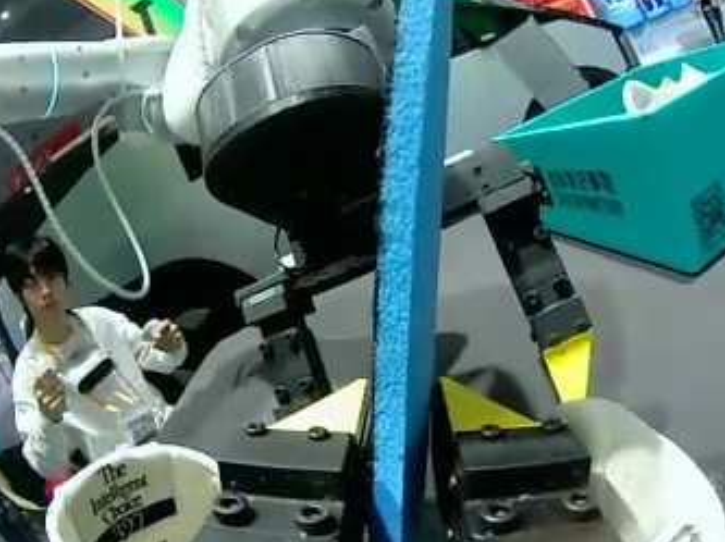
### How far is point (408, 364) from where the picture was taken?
8.2 centimeters.

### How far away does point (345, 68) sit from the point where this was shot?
12.3 centimeters.

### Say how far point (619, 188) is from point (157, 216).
254.2 centimeters.

